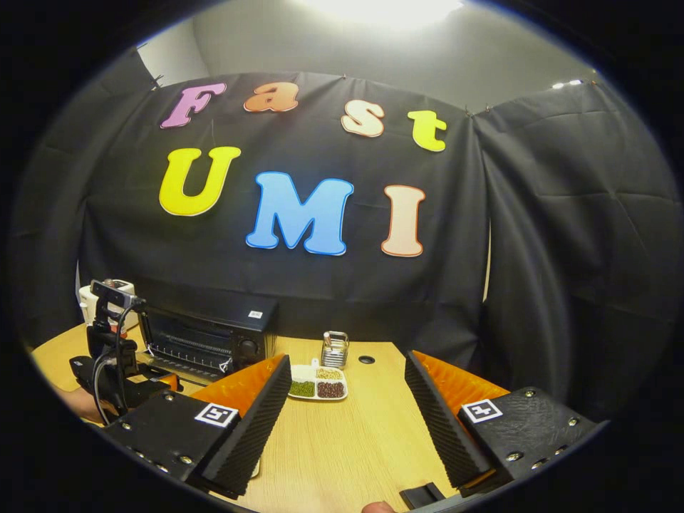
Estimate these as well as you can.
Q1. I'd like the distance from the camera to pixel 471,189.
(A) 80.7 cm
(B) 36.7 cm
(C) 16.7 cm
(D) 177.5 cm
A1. (A)

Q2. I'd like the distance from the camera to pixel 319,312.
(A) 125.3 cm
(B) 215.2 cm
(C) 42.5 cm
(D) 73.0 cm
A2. (D)

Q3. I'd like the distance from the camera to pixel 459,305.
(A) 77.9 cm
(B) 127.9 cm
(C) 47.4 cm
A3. (A)

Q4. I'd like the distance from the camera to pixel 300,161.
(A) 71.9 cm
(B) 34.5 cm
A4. (A)

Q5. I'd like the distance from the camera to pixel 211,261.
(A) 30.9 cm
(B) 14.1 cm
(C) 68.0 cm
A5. (C)

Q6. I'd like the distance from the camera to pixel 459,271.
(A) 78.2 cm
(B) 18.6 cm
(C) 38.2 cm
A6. (A)

